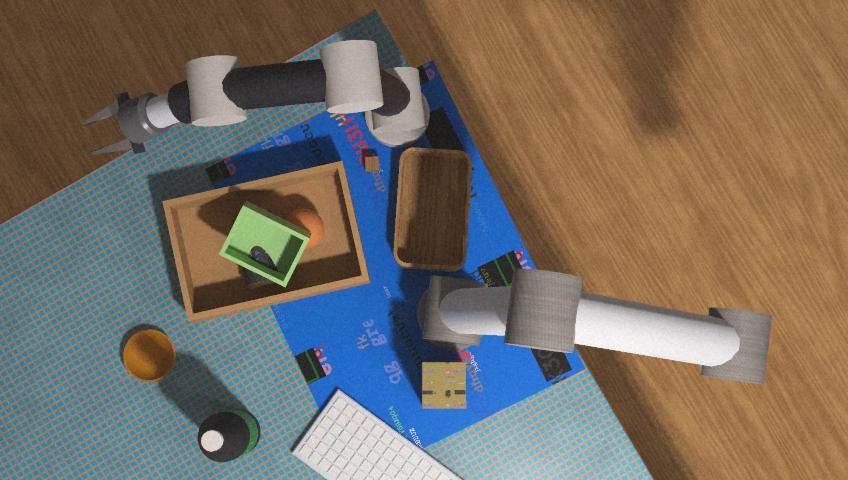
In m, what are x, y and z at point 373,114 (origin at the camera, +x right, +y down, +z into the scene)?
(-0.080, -0.198, 2.293)

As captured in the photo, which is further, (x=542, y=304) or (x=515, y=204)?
(x=515, y=204)

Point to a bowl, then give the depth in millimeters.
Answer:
(149, 355), 2414 millimeters

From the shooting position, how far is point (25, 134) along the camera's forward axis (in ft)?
11.035

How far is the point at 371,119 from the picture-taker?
2.418 m

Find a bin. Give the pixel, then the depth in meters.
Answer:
(266,236), 2.362 meters

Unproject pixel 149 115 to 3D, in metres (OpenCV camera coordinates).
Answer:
(-0.417, -0.189, 2.208)

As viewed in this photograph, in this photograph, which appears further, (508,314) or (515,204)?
(515,204)

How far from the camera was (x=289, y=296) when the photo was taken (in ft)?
7.715

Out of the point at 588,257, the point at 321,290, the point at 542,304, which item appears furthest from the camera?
the point at 588,257

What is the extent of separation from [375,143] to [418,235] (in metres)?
0.172

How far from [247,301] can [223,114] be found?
0.366m

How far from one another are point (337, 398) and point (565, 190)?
44.43 inches

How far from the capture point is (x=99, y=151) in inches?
90.65

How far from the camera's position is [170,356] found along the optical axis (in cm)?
240.8

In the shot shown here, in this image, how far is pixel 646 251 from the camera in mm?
3340

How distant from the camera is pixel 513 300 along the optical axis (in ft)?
6.176

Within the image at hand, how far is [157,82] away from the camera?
11.072 ft

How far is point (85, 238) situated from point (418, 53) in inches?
46.36
